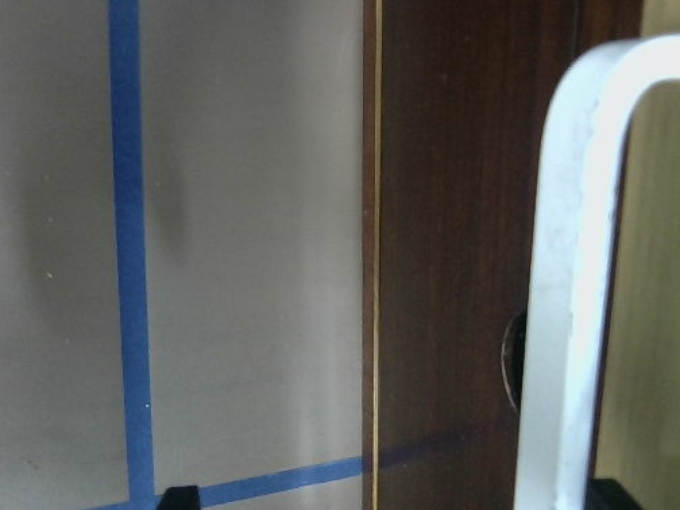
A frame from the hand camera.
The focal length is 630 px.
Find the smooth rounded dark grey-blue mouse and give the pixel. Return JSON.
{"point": null}
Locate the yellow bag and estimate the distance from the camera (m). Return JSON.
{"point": null, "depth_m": null}
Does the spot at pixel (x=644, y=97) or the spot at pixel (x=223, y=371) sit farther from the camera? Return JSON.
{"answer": "spot at pixel (x=223, y=371)"}
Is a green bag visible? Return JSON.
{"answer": false}
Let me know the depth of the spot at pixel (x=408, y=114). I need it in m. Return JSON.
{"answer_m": 0.234}
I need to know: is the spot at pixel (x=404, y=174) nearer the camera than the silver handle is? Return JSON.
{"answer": false}
